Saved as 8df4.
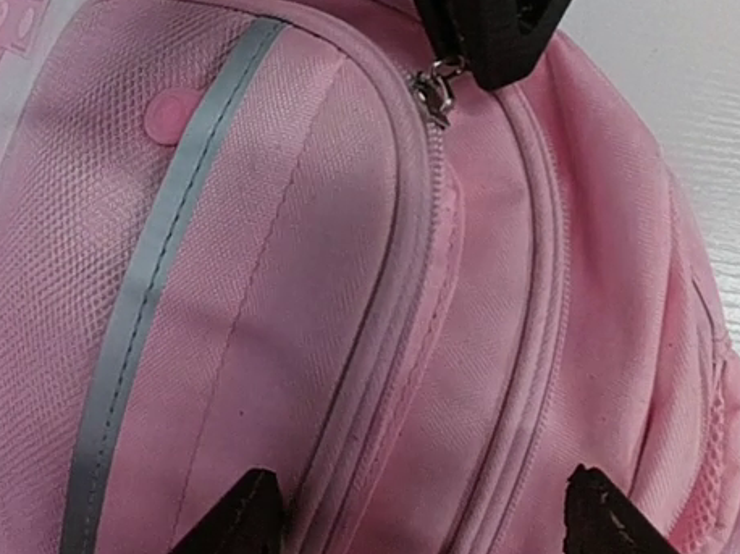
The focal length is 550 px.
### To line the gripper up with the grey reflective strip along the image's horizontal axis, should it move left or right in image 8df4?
left

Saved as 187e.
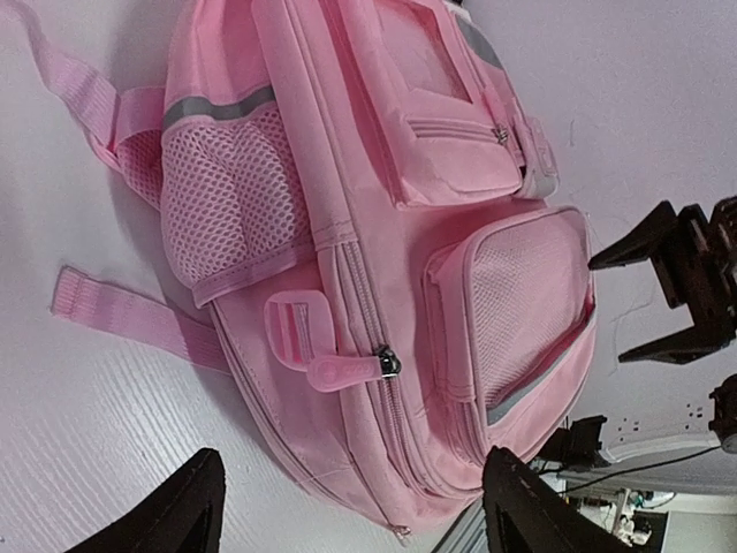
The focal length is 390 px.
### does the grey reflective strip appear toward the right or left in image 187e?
left

